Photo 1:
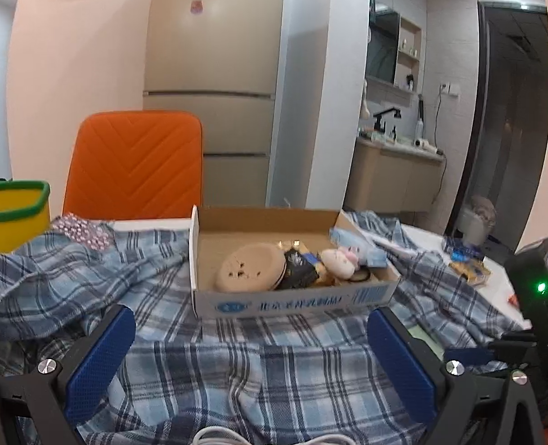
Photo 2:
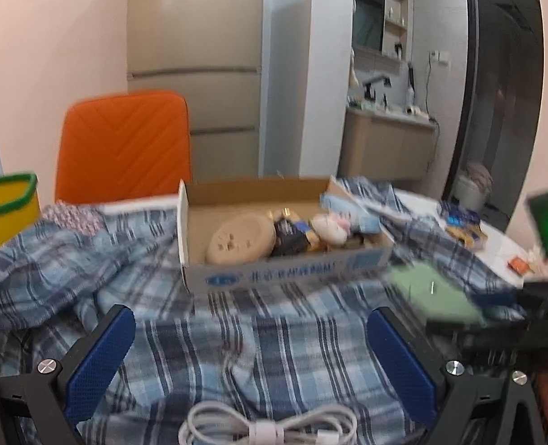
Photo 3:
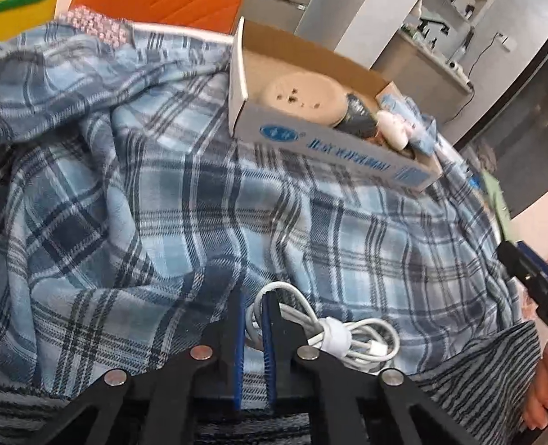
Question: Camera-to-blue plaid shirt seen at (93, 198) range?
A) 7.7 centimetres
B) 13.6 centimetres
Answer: B

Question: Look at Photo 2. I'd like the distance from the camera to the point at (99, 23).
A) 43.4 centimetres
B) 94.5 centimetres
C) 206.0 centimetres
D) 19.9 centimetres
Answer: B

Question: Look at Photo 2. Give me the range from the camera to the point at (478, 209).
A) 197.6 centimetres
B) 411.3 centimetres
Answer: A

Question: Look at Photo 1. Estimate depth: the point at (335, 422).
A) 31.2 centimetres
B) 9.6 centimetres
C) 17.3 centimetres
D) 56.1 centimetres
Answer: C

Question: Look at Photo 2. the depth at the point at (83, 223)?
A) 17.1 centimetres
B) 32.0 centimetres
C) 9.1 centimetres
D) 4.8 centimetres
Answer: B

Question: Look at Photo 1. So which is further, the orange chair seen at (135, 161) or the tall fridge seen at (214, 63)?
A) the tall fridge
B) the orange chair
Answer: A

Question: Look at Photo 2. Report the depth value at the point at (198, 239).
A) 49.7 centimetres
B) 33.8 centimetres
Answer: B

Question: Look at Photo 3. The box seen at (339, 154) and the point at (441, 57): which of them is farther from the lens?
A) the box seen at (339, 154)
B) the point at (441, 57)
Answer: B

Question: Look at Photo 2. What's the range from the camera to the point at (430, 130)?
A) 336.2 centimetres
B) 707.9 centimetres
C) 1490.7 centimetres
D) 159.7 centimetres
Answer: D

